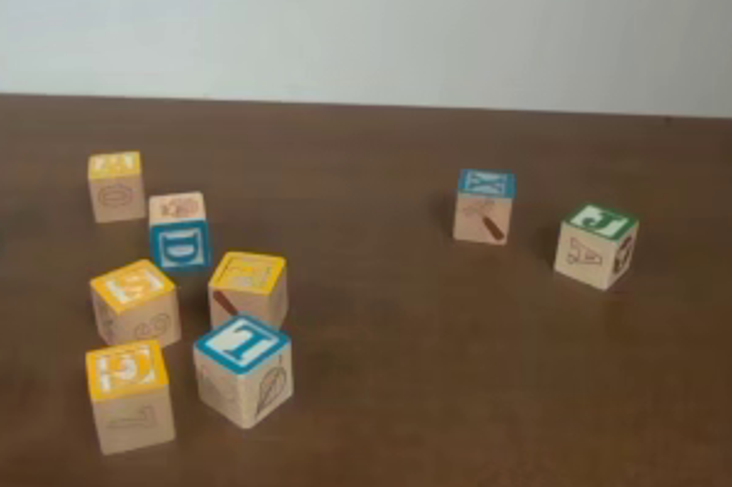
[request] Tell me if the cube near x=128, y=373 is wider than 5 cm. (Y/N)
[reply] N.
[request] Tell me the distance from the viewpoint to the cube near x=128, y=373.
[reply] 31.7 cm.
